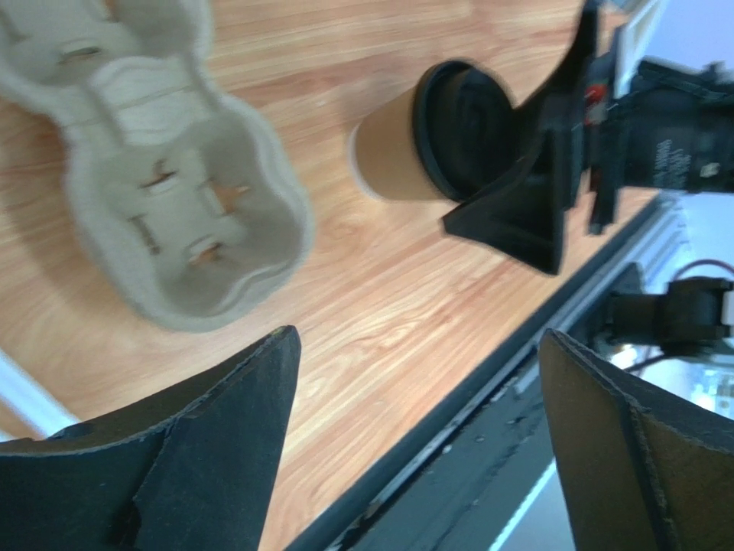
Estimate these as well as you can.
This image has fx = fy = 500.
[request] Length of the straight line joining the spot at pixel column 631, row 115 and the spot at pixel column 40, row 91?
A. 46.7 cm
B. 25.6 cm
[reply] B
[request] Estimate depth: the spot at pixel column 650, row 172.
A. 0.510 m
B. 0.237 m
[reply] B
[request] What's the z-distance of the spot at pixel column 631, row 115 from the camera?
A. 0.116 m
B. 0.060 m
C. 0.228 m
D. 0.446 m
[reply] C
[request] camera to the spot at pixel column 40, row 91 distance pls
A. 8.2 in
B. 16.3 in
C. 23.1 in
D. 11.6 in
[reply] A
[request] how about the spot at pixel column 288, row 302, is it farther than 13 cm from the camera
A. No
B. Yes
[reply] B
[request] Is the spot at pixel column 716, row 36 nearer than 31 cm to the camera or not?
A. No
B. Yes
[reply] A
